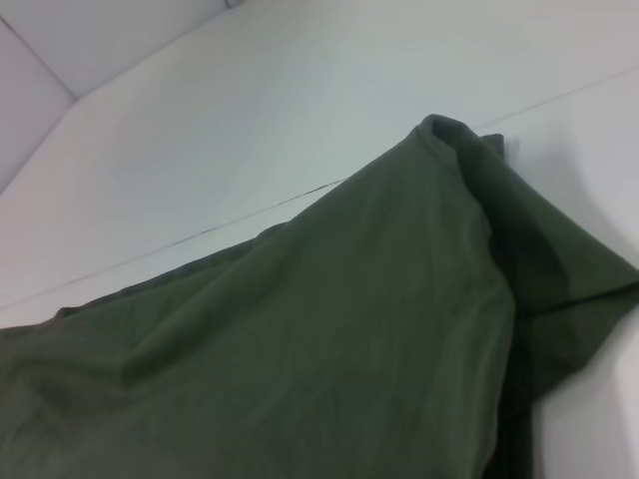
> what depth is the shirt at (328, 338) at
31.9 centimeters
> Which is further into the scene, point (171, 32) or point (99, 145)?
Point (171, 32)
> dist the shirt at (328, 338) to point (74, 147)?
77.5 centimeters
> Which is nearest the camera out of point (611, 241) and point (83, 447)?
Point (611, 241)
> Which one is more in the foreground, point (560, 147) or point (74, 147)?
Point (560, 147)
